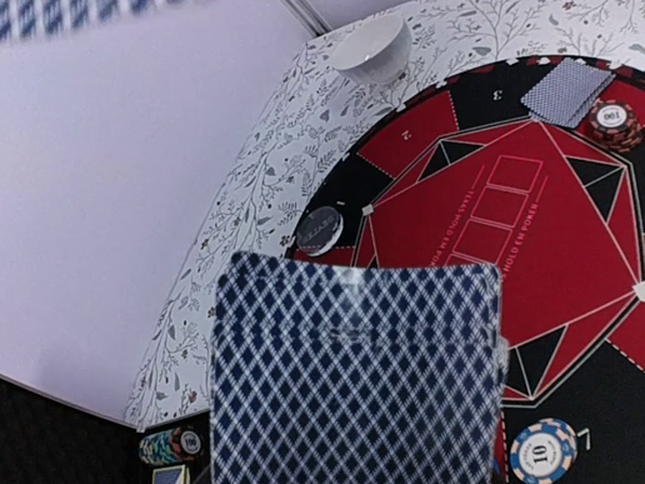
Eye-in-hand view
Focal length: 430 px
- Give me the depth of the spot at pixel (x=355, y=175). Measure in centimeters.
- The estimated depth of the spot at pixel (x=355, y=175) from the camera is 50.2 centimeters.
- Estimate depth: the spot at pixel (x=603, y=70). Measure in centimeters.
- The distance from the camera to the spot at pixel (x=603, y=70) is 33.6 centimeters.
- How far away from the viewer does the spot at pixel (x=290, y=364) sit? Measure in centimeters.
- As far as I can tell, the spot at pixel (x=290, y=364) is 7.2 centimeters from the camera.
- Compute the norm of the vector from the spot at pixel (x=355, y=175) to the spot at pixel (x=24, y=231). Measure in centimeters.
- distance from the spot at pixel (x=355, y=175) to the spot at pixel (x=24, y=231) is roughly 45.6 centimeters
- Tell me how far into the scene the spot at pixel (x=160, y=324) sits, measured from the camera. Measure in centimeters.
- The distance between the lens and the spot at pixel (x=160, y=324) is 63.3 centimeters.
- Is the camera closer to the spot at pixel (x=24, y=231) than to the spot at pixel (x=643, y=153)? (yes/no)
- no
